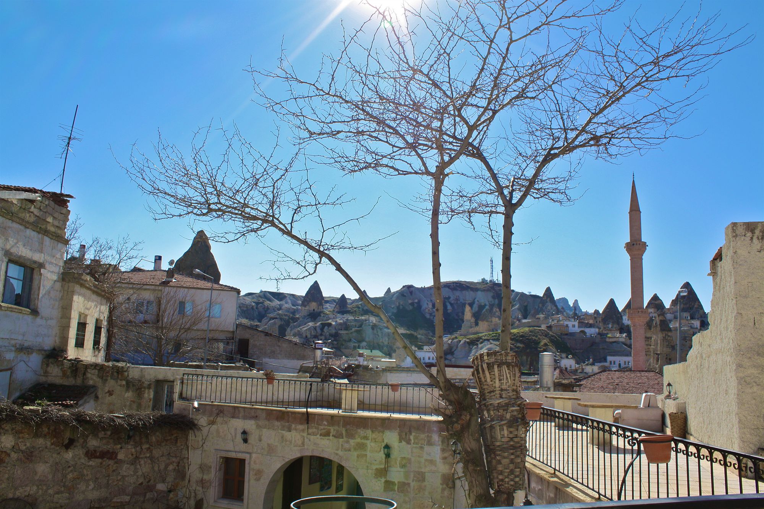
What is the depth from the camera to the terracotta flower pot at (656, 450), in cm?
518.8
